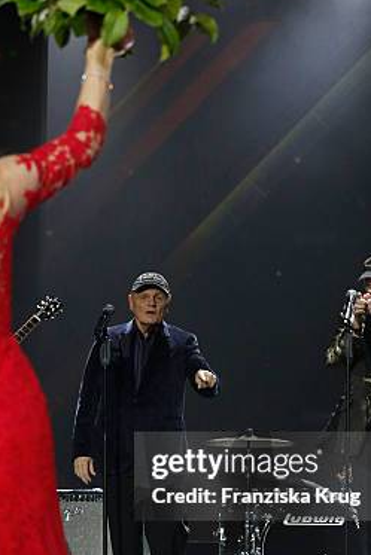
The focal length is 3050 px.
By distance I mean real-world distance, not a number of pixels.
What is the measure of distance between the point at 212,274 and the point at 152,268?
0.41m

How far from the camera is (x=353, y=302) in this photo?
46.4 feet

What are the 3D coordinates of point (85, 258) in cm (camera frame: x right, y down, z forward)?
(-68, -13, 2077)

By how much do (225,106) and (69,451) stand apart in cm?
261

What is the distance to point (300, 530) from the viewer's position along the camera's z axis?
1744cm

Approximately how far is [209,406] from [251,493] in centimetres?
447

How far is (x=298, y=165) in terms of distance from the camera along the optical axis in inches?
809

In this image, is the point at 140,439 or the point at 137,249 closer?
the point at 140,439

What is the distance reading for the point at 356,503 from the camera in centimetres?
1480

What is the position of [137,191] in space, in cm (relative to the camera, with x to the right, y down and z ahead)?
(-33, -59, 2084)

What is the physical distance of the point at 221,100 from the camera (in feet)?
68.3

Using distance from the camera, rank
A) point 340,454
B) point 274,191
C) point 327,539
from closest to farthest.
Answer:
point 340,454, point 327,539, point 274,191

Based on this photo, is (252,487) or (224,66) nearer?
(252,487)

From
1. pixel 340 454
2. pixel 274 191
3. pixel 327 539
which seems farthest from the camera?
pixel 274 191

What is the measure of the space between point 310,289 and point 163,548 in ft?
18.1

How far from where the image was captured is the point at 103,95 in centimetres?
618

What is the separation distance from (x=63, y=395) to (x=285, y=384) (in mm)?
1511

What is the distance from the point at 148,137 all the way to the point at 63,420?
2036 millimetres

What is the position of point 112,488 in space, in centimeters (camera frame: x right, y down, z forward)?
(-36, 104, 1497)

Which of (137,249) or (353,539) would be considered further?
(137,249)

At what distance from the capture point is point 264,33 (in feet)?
68.0

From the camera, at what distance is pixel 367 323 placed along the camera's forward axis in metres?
14.3

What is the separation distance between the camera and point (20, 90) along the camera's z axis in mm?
20373
